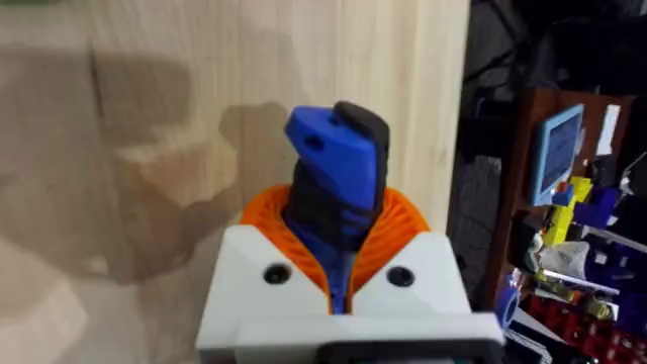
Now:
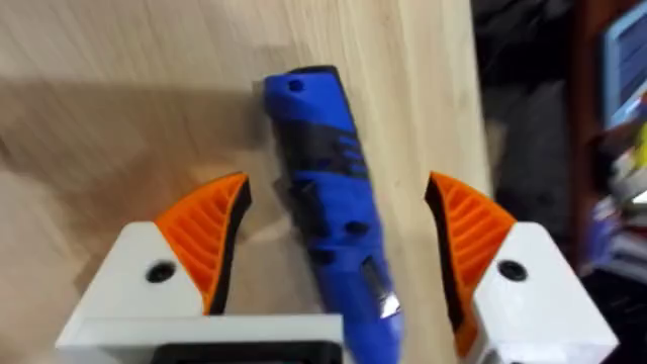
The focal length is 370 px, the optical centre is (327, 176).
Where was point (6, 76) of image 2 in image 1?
[123, 53]
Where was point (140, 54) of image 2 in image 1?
[225, 60]
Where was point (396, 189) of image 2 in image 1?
hidden
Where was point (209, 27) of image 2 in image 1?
[280, 52]
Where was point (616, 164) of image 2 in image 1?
[536, 237]
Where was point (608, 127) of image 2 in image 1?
[533, 205]
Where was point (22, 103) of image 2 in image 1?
[127, 78]
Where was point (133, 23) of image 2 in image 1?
[227, 34]
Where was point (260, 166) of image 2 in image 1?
[285, 176]
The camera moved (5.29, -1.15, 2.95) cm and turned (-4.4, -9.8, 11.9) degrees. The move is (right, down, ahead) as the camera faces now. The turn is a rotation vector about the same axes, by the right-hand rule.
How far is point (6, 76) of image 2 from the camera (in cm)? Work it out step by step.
In image 1: (123, 53)
Lens distortion: small
Corrected for the turn = (123, 53) rotated by (4.4, 9.8, -11.9) degrees = (173, 68)
Shift in x = 173 - 6 = 167 px
Pixels from centre = 173 - 327 = -154 px
Depth = (focal length · move right - pixels from centre · move ahead) / shift = (370 · 5.29 - (-154) · 2.95) / 167 = (1957.3 - (-454.3)) / 167 = 2411.6 / 167 = 14.4 cm
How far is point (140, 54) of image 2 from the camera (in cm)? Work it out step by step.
In image 1: (225, 60)
Lens distortion: small
Corrected for the turn = (225, 60) rotated by (4.4, 9.8, -11.9) degrees = (264, 50)
Shift in x = 264 - 140 = 124 px
Pixels from centre = 264 - 327 = -63 px
Depth = (focal length · move right - pixels from centre · move ahead) / shift = (370 · 5.29 - (-63) · 2.95) / 124 = (1957.3 - (-185.85)) / 124 = 2143.15 / 124 = 17.3 cm
